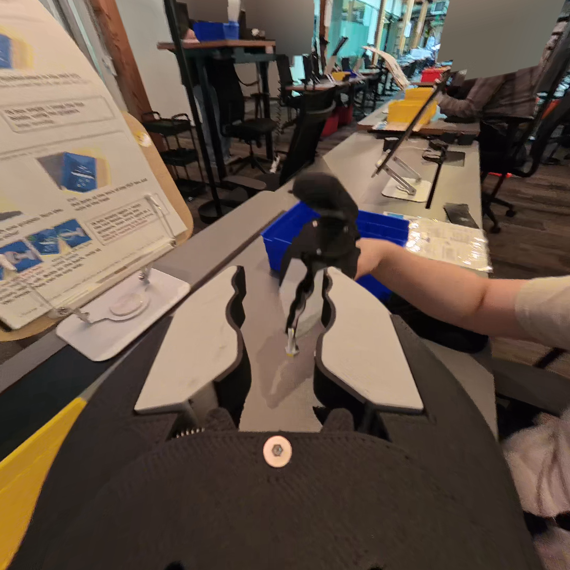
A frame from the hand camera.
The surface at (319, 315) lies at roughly 26.6 cm from the camera.
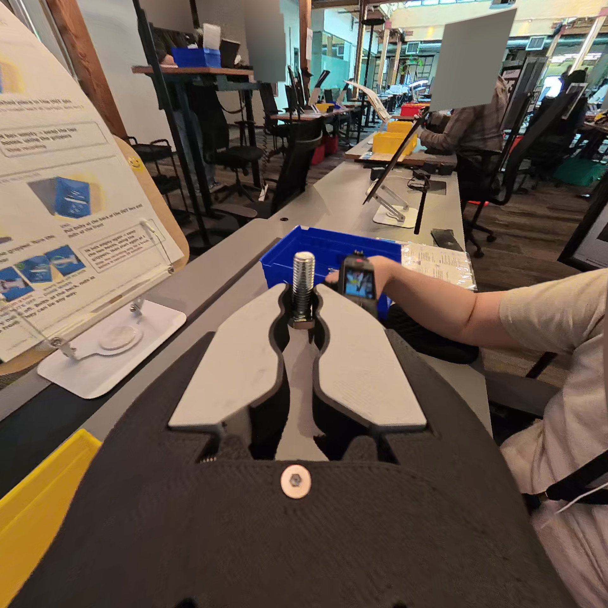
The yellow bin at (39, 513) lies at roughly 26.2 cm from the camera.
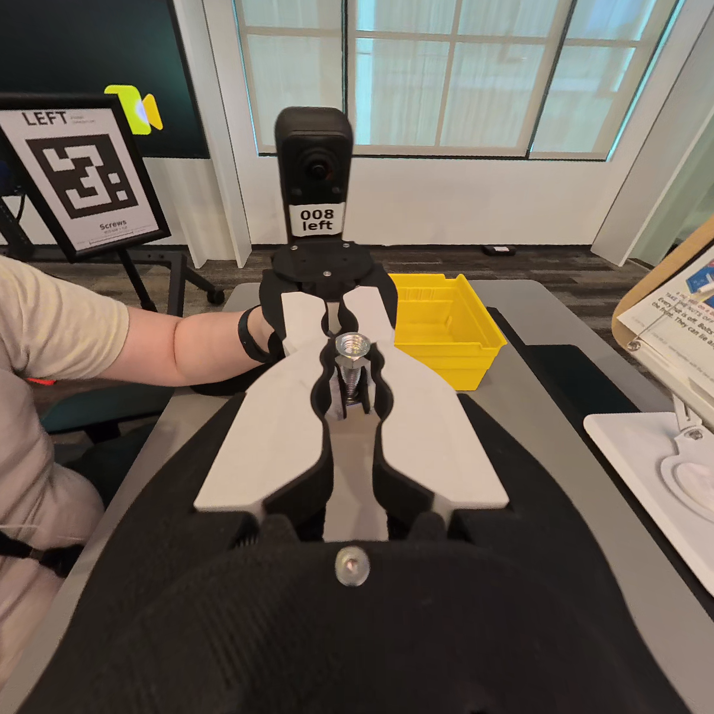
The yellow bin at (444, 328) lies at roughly 59.7 cm from the camera.
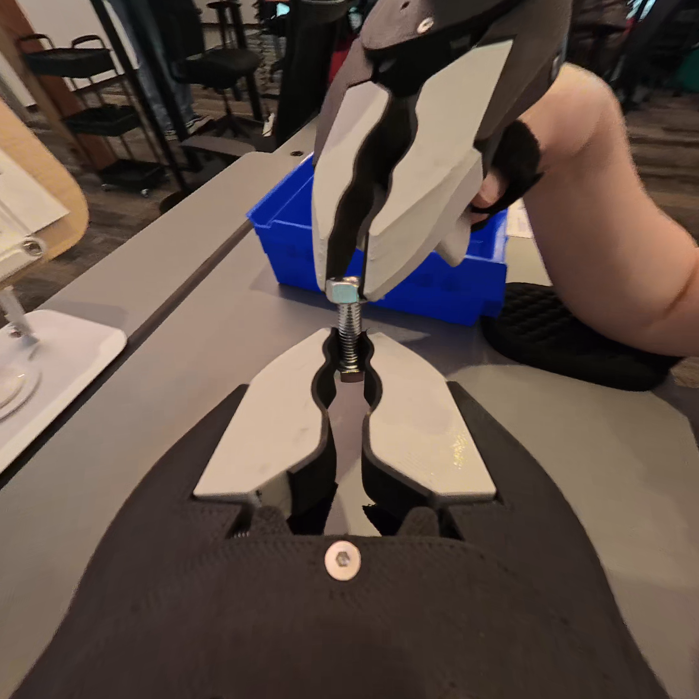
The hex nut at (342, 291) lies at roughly 10.9 cm from the camera.
